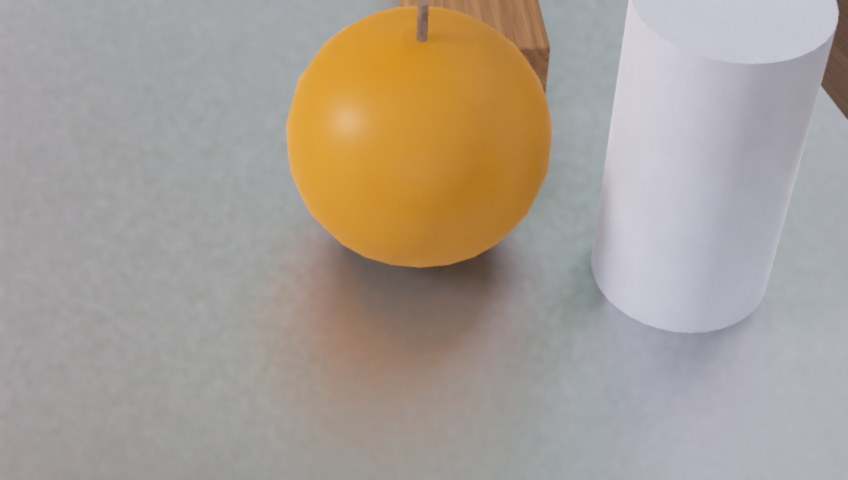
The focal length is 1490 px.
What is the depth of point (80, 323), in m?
0.356
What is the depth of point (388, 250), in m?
0.347
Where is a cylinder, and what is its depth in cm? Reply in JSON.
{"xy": [705, 154], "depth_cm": 31.9}
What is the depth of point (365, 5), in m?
0.449
